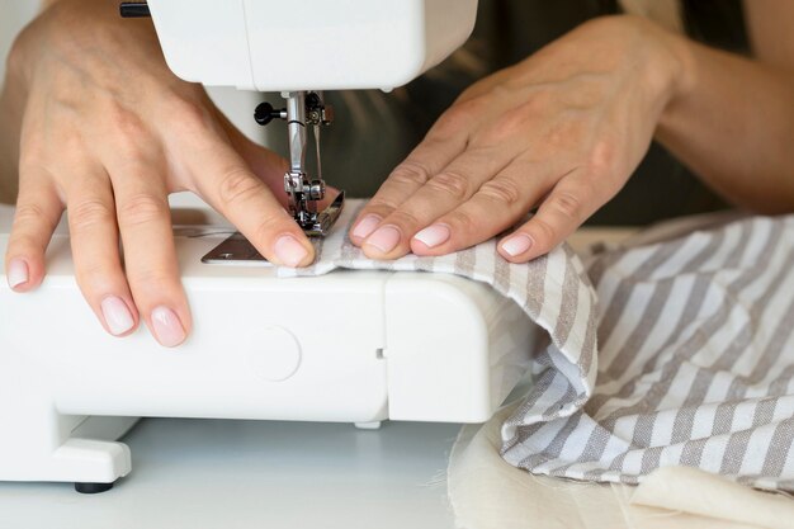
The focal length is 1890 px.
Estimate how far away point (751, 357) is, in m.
0.804
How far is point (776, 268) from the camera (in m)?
0.876
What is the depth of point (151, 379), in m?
0.718
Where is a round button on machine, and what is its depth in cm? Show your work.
Pixel: (273, 353)
Edge pixels: (255, 331), (292, 374)
Apparent size = sqrt((292 - 255)**2 + (374 - 331)**2) = 57 px
Real size ~ 2.1 cm
Distance from the camera = focal length * real size / apparent size = 1890 * 2.1 / 57 = 69.6 cm
